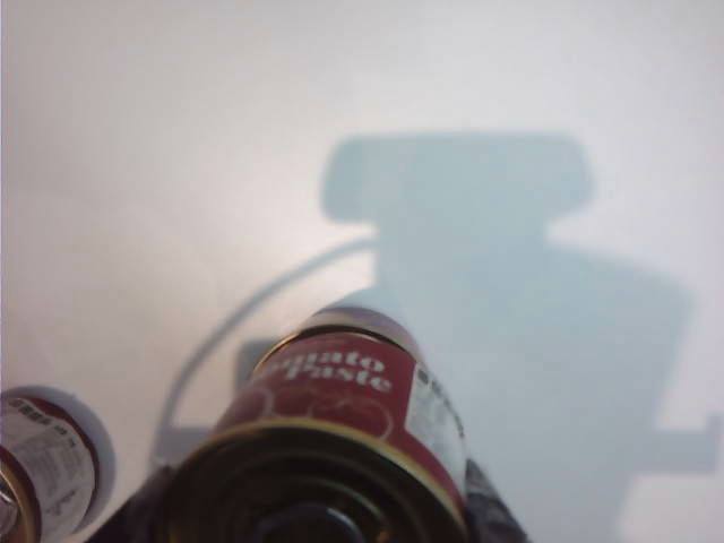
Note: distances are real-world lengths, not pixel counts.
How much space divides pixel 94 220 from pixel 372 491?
0.139m

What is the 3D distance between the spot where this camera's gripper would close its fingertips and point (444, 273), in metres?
0.089

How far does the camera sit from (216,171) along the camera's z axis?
17.0cm

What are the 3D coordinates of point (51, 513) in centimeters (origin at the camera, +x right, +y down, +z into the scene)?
(-9.2, 7.1, 14.9)

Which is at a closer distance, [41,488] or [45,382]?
[41,488]

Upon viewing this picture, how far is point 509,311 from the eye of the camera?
0.170m

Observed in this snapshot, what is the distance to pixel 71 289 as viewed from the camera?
0.574 feet

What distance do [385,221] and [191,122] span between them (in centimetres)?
7.1

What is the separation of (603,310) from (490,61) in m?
0.088

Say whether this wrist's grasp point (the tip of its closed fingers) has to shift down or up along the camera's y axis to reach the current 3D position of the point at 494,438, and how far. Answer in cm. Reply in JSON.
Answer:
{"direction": "down", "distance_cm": 1.9}

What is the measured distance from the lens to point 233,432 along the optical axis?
8.4cm

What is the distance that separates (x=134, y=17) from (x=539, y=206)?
14.5 centimetres

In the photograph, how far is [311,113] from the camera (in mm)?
167

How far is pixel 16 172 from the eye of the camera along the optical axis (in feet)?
0.566

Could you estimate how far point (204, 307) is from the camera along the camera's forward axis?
174 millimetres

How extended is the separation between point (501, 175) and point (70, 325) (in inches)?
6.01

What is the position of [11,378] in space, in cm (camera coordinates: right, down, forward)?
(-12.3, 3.7, 17.8)

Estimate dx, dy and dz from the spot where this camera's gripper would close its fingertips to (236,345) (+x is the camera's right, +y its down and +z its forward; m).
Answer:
(-0.036, -0.012, 0.078)

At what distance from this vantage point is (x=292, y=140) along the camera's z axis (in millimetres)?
168

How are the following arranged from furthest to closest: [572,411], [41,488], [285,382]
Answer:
[572,411] > [41,488] > [285,382]

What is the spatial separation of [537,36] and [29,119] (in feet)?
0.549

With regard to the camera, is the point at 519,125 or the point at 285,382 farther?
the point at 519,125

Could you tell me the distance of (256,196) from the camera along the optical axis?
17.0 centimetres

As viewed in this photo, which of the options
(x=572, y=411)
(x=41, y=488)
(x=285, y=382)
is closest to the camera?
(x=285, y=382)

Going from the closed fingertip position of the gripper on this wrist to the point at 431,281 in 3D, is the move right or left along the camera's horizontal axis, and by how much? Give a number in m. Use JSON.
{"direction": "right", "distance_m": 0.030}

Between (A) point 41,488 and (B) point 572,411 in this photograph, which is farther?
(B) point 572,411

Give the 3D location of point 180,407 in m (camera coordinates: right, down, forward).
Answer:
(-0.064, 0.047, 0.177)
